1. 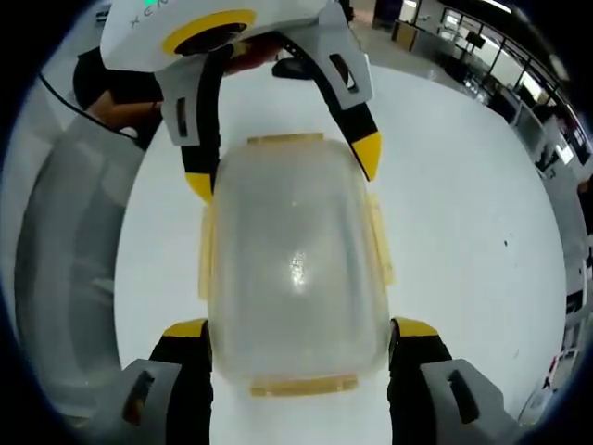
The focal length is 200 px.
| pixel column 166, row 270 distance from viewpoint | 18 cm |
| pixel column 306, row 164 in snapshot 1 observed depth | 14 cm |
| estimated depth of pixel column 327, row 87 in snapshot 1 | 9 cm |
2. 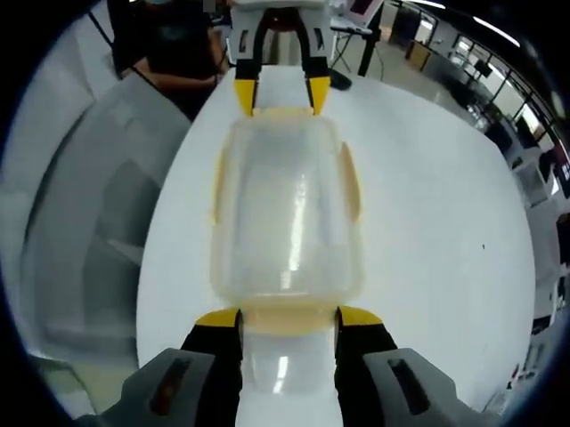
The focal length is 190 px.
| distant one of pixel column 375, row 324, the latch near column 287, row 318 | the latch near column 287, row 318 |
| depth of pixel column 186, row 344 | 6 cm |
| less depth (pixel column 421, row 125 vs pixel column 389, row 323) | pixel column 389, row 323 |
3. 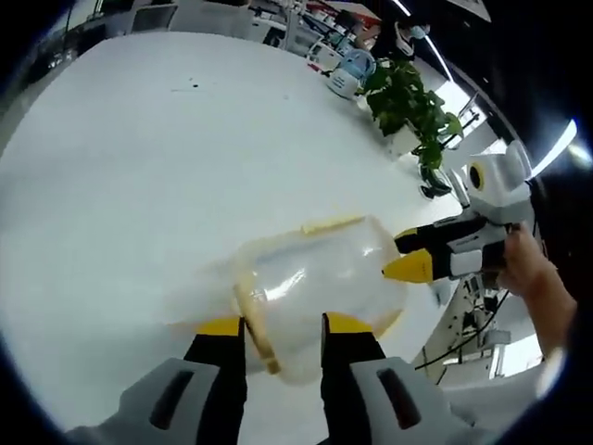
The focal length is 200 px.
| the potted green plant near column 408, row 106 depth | 41 cm |
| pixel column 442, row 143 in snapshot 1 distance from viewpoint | 25 cm |
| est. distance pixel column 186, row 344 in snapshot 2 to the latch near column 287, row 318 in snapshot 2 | 6 cm |
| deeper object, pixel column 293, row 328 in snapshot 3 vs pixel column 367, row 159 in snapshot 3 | pixel column 367, row 159 in snapshot 3 |
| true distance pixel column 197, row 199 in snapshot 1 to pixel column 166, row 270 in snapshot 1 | 9 cm |
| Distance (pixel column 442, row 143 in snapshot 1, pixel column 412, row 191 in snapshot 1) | 16 cm |
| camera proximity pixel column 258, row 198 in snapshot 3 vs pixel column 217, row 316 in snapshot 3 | pixel column 217, row 316 in snapshot 3 |
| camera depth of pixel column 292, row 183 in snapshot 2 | 19 cm |
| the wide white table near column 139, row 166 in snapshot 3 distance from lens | 17 cm |
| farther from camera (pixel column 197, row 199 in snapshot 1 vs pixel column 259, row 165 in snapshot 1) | pixel column 197, row 199 in snapshot 1 |
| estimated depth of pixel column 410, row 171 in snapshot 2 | 27 cm |
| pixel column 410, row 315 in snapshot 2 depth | 18 cm |
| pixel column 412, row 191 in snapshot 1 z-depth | 21 cm |
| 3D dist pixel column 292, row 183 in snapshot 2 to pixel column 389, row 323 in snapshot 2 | 20 cm |
